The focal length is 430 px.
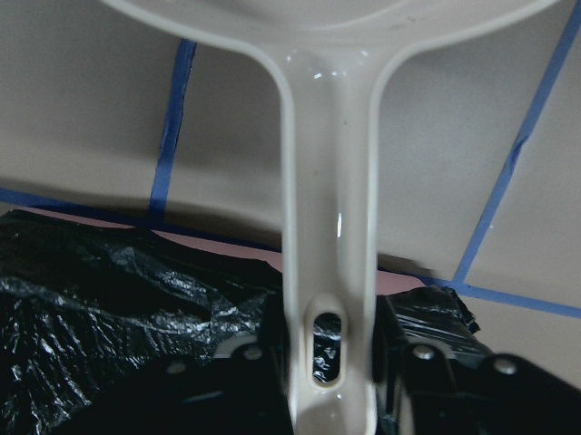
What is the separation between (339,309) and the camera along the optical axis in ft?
0.465

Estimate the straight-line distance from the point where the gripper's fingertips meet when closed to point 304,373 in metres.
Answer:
0.024

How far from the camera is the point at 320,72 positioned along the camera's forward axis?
13.9 cm

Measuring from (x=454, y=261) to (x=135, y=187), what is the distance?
0.245 meters

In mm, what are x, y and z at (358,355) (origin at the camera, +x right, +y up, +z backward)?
(20, -47, -142)

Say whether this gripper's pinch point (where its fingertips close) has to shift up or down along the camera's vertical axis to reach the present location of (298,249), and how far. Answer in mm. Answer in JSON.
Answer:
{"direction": "up", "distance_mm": 27}

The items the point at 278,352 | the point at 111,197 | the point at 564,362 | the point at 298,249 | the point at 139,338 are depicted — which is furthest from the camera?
the point at 564,362

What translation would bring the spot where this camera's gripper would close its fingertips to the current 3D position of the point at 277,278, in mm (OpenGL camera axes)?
(-23, 4, -77)

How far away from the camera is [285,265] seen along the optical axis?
0.140 meters

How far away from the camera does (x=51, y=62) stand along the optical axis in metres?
0.256

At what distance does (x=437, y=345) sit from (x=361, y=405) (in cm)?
4.4

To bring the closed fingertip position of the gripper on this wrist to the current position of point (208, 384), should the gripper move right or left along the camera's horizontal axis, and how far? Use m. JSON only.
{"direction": "left", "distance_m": 0.033}

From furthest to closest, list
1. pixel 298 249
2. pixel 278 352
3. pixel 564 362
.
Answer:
pixel 564 362 > pixel 298 249 > pixel 278 352

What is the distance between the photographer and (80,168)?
0.280m

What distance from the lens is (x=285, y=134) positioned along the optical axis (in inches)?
5.32

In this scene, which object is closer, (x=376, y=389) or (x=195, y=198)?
(x=376, y=389)

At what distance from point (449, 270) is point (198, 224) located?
19.9cm

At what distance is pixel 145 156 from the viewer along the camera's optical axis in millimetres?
282

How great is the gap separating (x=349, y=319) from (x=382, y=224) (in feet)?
0.601

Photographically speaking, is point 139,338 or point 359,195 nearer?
point 359,195

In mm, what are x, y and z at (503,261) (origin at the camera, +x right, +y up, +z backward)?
(165, -37, -341)

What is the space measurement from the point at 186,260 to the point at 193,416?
144 millimetres

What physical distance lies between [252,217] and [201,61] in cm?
10.9

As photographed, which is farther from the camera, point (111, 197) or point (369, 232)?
point (111, 197)

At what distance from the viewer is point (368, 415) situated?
0.455ft

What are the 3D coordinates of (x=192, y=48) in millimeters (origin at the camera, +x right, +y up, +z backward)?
(-65, 103, -261)

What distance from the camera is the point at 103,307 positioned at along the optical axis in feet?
0.739
